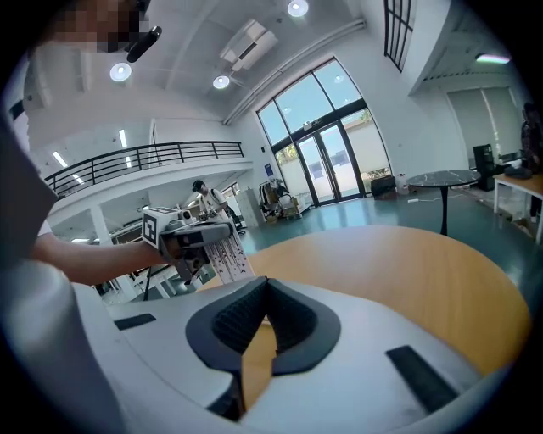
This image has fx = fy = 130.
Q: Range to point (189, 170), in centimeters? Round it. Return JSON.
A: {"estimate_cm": 319}
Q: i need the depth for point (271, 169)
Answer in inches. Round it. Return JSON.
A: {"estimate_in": 176}
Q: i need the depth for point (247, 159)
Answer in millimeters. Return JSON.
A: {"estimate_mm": 4773}
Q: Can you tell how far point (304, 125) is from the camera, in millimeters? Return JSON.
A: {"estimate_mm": 3403}
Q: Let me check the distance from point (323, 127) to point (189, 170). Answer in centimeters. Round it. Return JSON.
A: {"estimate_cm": 406}
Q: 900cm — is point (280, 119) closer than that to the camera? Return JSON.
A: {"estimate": true}
